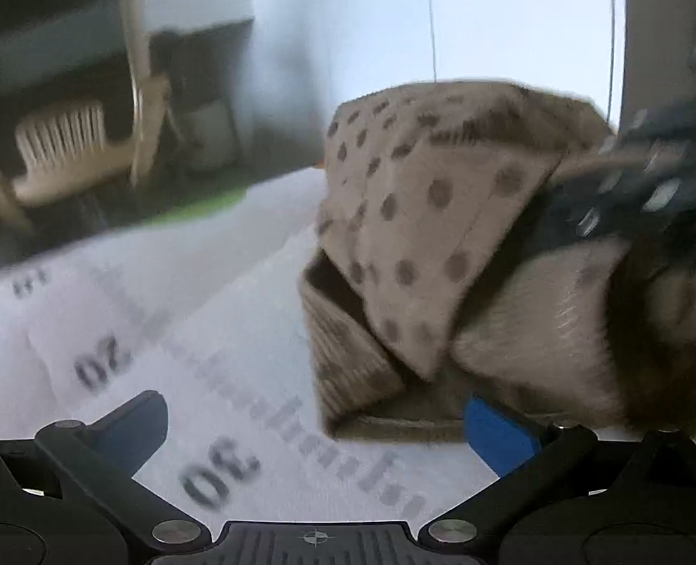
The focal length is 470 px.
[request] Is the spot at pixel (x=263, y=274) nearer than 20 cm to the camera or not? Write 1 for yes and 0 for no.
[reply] 0
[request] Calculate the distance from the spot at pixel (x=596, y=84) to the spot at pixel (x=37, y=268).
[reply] approximately 74.0 cm
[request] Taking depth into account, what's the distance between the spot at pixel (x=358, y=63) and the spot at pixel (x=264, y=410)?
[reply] approximately 104.4 cm
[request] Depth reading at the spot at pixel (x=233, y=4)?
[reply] approximately 127.6 cm
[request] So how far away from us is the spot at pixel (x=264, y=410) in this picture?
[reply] approximately 19.4 cm
